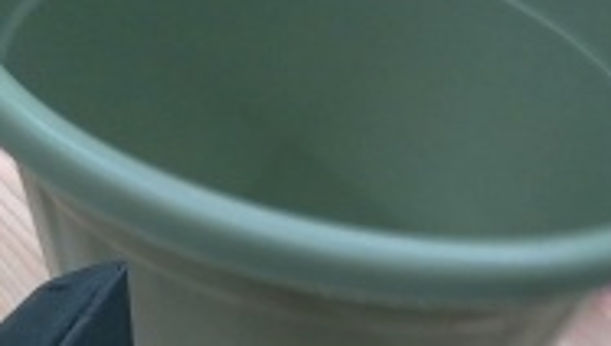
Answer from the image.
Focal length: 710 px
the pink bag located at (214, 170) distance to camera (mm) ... Not visible
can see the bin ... Yep
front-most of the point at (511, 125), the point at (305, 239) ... point at (305, 239)
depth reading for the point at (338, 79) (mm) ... 322
